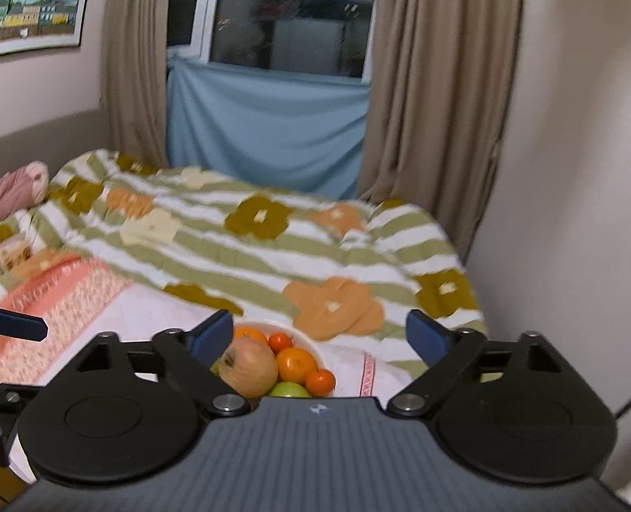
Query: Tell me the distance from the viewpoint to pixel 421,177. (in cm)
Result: 124.0
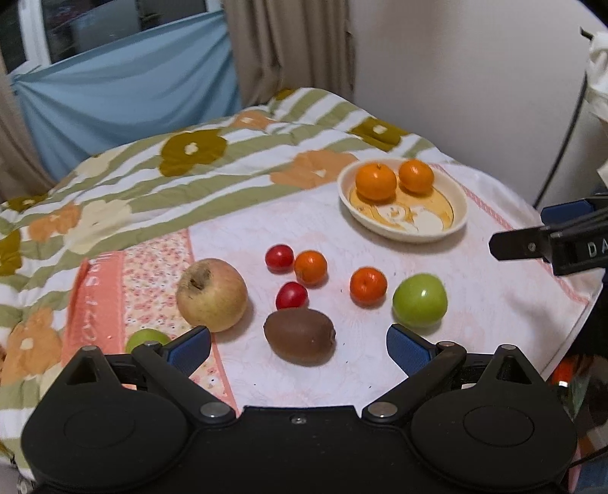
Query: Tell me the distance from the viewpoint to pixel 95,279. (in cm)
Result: 32.4
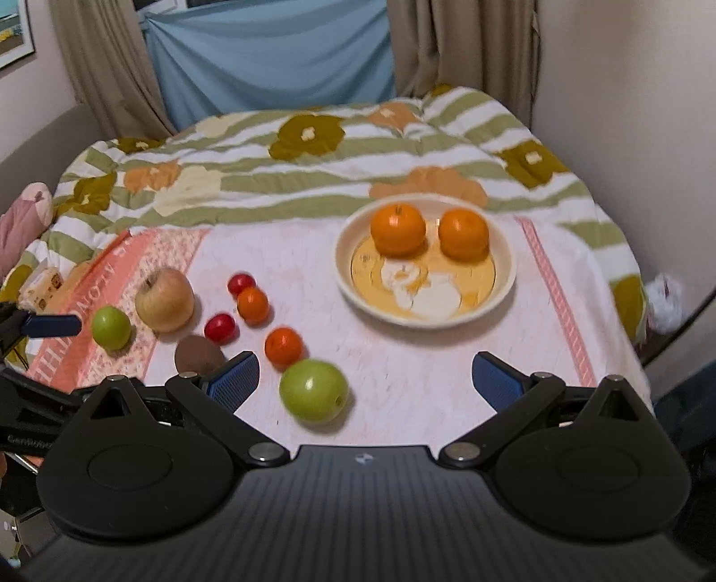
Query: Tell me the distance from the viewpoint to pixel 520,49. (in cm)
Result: 105.0
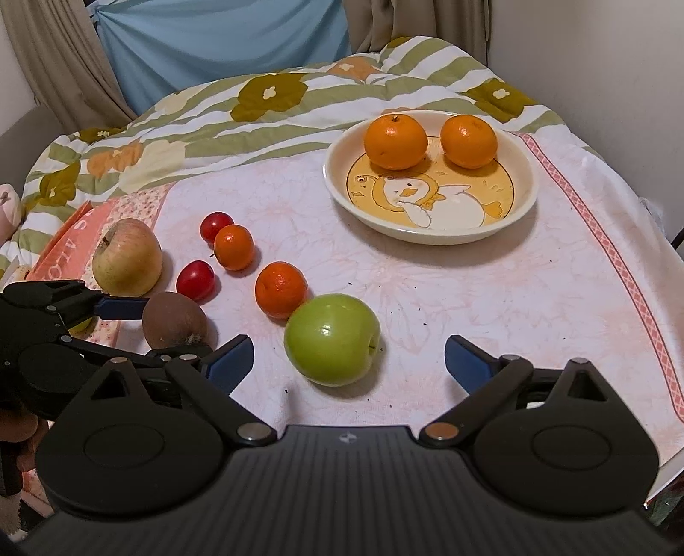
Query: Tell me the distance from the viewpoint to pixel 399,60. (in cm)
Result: 97.4
